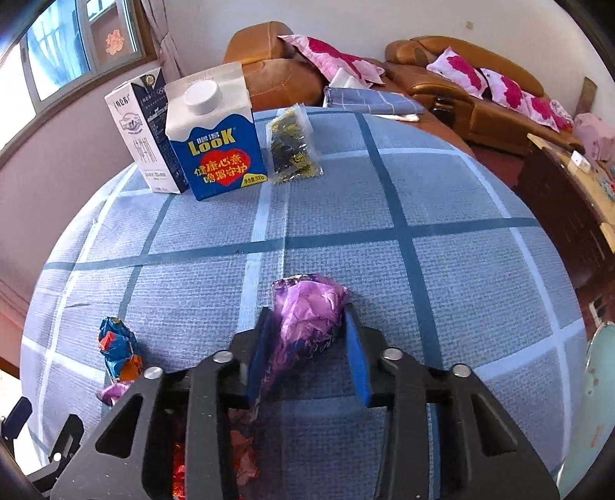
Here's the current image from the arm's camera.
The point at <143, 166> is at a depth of 20 centimetres.
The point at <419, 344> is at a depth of 11 centimetres.
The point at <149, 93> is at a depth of 13 centimetres.
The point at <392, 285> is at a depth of 14 centimetres.
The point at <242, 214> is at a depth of 19 centimetres.
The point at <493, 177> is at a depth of 18 centimetres.
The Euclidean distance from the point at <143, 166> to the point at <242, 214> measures 13 centimetres.
